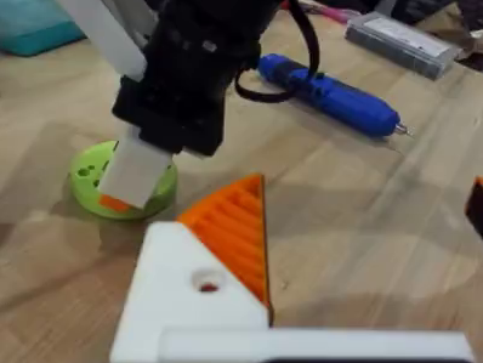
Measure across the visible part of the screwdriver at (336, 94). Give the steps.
Actual size: about 4.3 cm
Opposite edges: (328, 113), (343, 82)
Size in pixels = sqrt((343 - 328)^2 + (113 - 82)^2) = 34 px
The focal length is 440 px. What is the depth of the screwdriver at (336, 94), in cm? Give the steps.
Distance = focal length * actual size / size in pixels = 440 * 4.3 / 34 = 55.6 cm
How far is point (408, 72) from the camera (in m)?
0.780
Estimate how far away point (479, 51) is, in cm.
151.3
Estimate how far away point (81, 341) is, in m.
0.280
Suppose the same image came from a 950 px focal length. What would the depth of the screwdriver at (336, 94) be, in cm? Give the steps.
Distance = focal length * actual size / size in pixels = 950 * 4.3 / 34 = 120.1 cm
